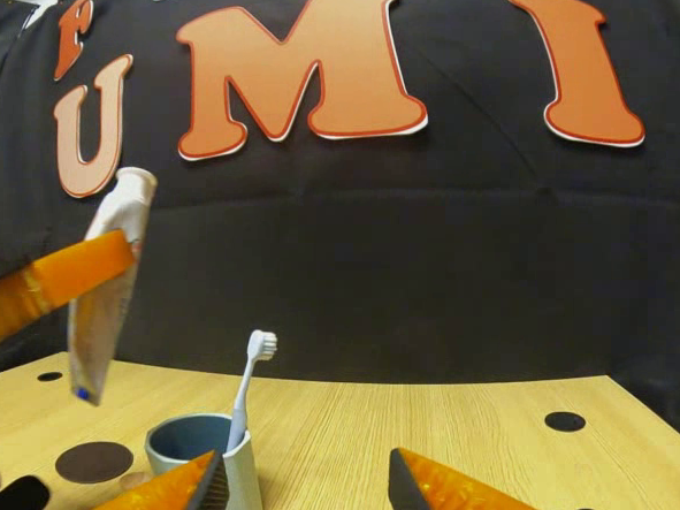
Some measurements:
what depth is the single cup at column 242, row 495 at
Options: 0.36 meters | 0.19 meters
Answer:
0.19 meters
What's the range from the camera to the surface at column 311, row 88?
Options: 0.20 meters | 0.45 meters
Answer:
0.45 meters
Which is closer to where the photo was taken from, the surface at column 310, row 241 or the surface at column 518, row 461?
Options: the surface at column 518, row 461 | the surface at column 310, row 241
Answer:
the surface at column 518, row 461
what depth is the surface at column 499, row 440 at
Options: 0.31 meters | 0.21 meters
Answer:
0.31 meters
